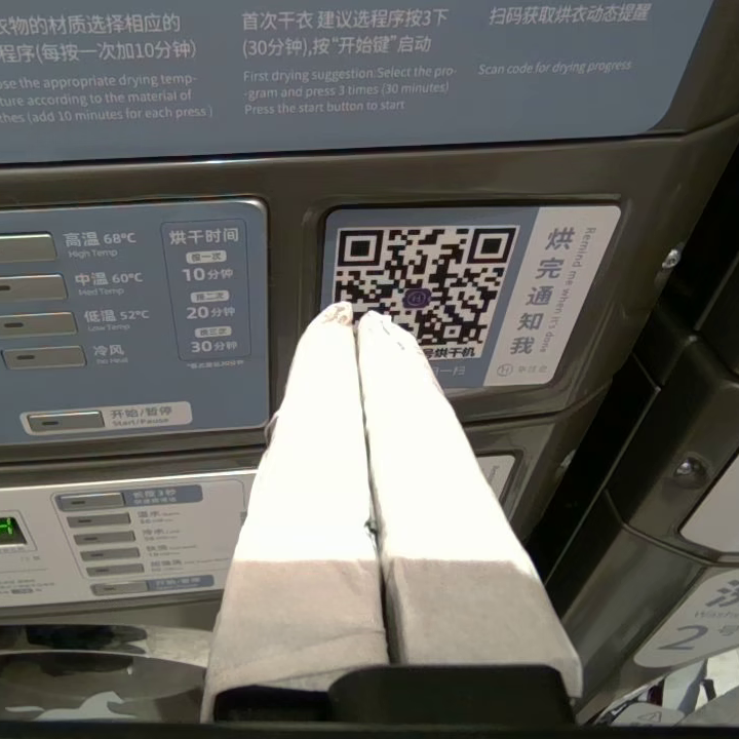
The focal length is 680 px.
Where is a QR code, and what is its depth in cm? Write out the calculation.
Location: (422, 273)
Edges: (334, 292), (499, 292)
Size in the image = 499 - 334 = 165 px
True size: about 5.9 cm
Distance from the camera = focal length * true size / size in the image = 680 * 5.9 / 165 = 24.3 cm
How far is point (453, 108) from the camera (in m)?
0.185
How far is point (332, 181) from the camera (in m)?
0.197
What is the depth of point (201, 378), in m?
0.246
